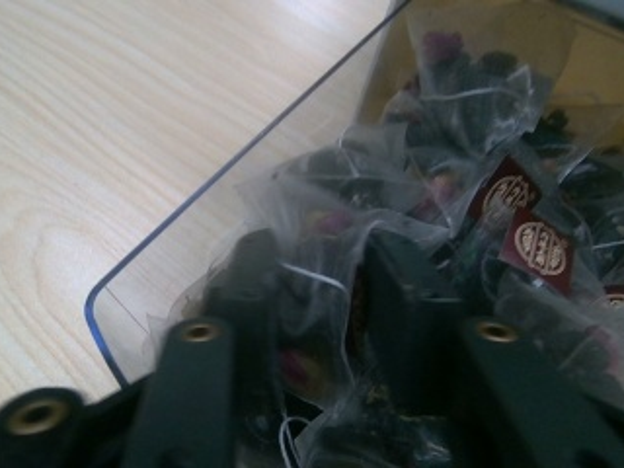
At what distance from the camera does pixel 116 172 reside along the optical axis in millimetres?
179

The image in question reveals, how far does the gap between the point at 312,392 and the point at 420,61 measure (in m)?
0.110

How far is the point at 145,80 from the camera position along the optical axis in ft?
0.719

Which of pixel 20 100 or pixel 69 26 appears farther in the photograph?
pixel 69 26

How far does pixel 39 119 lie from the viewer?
0.188m

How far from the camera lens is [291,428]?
8.0cm

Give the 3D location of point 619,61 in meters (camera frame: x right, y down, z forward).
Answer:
(0.084, -0.048, 0.123)

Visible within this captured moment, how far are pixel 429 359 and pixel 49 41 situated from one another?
0.257 metres

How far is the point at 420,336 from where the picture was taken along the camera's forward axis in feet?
0.233

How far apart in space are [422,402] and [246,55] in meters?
0.230

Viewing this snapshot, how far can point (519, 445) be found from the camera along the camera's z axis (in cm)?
4.8

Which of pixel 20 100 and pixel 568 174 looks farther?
pixel 20 100

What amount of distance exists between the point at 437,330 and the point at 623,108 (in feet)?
0.365

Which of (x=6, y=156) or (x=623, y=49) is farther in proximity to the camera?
(x=6, y=156)

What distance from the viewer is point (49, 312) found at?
13.7cm

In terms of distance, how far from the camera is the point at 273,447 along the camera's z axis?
0.078 meters

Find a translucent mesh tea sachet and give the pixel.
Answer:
(328, 242)

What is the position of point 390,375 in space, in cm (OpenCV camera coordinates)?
(1.4, 2.5, 7.6)

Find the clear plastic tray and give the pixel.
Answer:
(162, 254)
